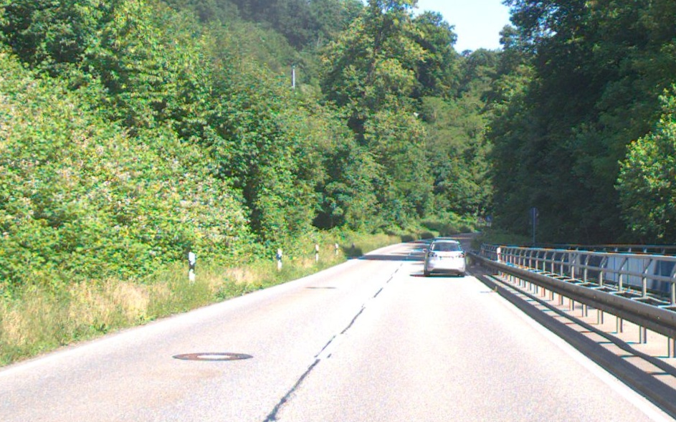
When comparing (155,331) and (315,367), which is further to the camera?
(155,331)

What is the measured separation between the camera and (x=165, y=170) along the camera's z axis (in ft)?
126

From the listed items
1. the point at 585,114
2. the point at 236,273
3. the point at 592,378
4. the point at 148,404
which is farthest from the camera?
the point at 585,114

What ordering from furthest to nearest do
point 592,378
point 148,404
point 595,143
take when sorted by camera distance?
point 595,143 → point 592,378 → point 148,404

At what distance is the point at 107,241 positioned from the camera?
2663 centimetres

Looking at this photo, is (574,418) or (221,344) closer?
(574,418)

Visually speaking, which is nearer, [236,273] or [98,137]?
[98,137]

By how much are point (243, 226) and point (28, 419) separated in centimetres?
3121

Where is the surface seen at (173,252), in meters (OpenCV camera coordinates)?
(-4.11, 1.01, 29.75)

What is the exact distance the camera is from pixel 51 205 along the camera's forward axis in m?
23.3

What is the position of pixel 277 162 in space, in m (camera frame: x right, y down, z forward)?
(-2.59, -2.00, 50.86)

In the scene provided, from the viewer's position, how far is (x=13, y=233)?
71.7 feet

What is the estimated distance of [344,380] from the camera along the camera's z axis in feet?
42.5

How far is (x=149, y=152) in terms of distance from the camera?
125 feet

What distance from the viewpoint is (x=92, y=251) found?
22538 mm

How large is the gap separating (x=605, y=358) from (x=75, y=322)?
26.2 ft

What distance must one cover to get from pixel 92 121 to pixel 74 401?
81.6ft

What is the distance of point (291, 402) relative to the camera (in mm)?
11204

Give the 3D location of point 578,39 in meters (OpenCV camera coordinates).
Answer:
(14.60, -9.98, 69.58)

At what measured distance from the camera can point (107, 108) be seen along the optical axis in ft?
131

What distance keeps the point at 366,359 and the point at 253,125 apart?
103 feet

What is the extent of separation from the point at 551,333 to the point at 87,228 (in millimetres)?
10006

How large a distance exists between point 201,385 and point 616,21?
54967mm
